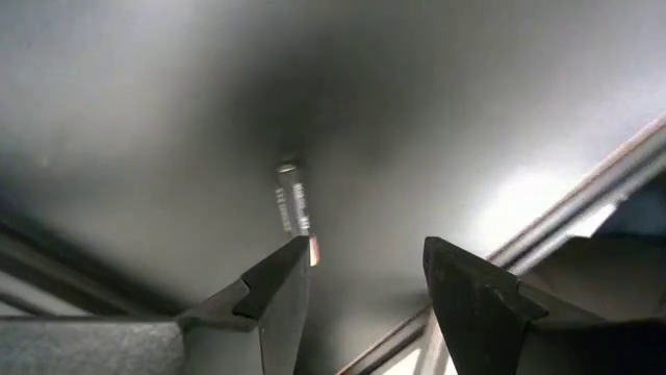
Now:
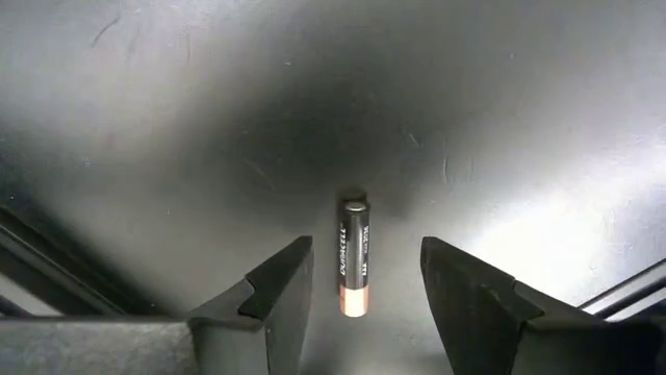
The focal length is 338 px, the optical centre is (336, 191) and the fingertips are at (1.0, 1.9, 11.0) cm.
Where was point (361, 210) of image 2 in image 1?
[291, 170]
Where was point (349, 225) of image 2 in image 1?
[282, 186]
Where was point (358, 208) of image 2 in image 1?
[288, 169]
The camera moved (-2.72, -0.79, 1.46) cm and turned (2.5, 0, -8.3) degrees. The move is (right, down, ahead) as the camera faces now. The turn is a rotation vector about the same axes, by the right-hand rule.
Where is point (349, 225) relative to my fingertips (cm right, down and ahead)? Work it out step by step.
Match in image 1: (282, 186)
Lens distortion: small
Corrected for the turn = (282, 186) rotated by (-2.5, 0, 8.3) degrees = (282, 193)
Parallax in x = 282 - 349 = -67 px
Pixels from centre = 282 - 336 = -54 px
Depth = (focal length × move right - pixels from centre × move ahead) / parallax = (338 × (-2.72) - (-54) × 1.46) / (-67) = (-919.36 - (-78.84)) / (-67) = -840.52 / (-67) = 12.5 cm
Right of the camera = (x - centre x) × depth / focal length = (349 - 336) × 12.5 / 338 = 0.5 cm
Down from the camera = (y - centre y) × depth / focal length = (225 - 191) × 12.5 / 338 = 1.3 cm
From the fingertips = (right, down, depth) - fingertips = (0.5, 1.3, 12.5) - (1.0, 1.9, 11.0) = (-0.5, -0.6, 1.5) cm
If I closed now, would that point be between the fingertips? no
